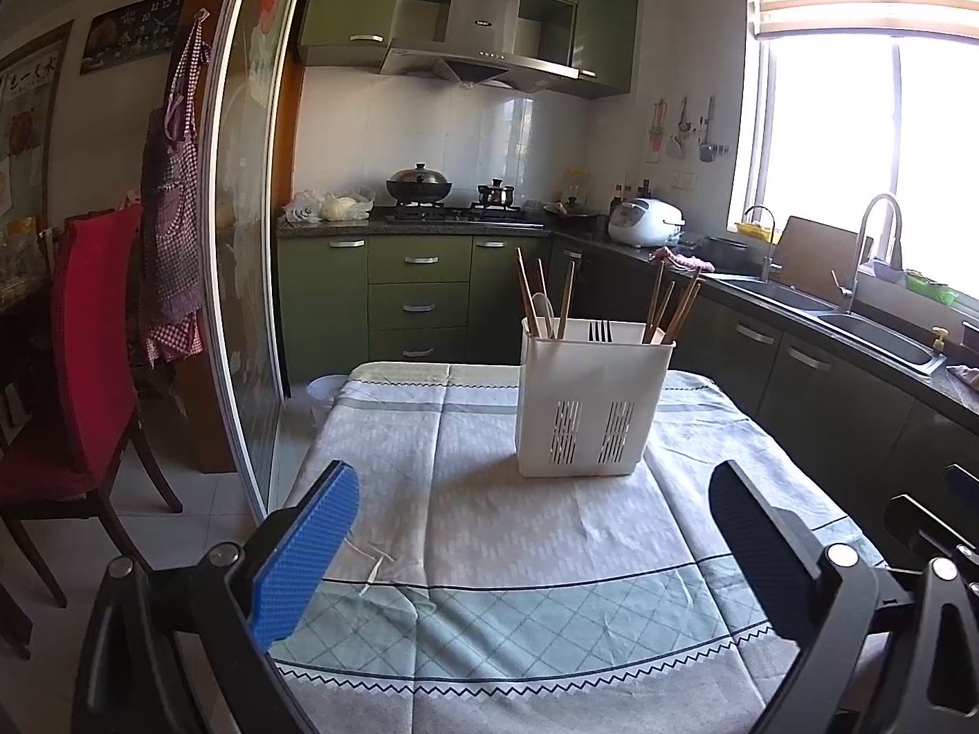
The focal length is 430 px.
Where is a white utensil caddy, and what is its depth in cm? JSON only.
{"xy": [585, 400], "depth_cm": 40.4}
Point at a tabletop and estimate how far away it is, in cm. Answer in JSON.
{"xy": [537, 691], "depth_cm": 21.4}
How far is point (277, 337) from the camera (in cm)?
165.0
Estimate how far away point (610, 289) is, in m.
1.634
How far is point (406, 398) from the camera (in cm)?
56.0
